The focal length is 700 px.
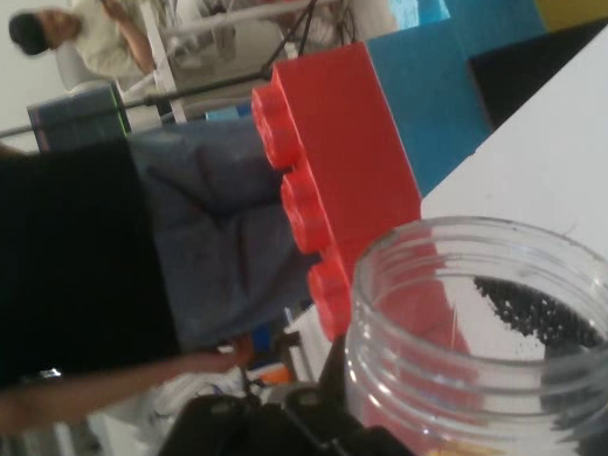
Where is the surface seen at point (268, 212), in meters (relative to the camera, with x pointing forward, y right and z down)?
(1.200, -0.060, -0.027)

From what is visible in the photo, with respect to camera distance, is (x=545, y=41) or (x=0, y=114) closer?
(x=545, y=41)

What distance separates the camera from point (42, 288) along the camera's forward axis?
105.0 cm

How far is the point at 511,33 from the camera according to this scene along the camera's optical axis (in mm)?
1105

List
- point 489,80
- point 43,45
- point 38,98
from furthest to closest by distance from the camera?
point 38,98 > point 43,45 > point 489,80

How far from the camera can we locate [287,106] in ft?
3.46

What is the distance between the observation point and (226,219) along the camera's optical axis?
47.06 inches

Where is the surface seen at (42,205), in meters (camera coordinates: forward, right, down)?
(1.063, -0.383, -0.033)

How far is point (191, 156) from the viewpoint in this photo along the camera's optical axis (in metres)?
1.17

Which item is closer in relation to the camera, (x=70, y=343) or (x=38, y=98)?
(x=70, y=343)

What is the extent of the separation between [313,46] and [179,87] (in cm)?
54.3

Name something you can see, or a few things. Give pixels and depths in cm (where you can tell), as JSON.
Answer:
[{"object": "person", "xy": [91, 282], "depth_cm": 107.7}, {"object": "jar", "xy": [489, 352]}, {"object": "red block", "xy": [337, 152], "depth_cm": 103.5}]

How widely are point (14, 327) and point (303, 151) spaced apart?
48.8cm

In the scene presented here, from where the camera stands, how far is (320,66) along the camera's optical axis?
3.494 feet

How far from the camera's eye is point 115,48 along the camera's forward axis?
2845 millimetres

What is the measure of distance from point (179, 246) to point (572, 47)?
26.79 inches

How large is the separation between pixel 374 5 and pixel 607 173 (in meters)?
1.91

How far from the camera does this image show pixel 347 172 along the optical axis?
1.03 metres
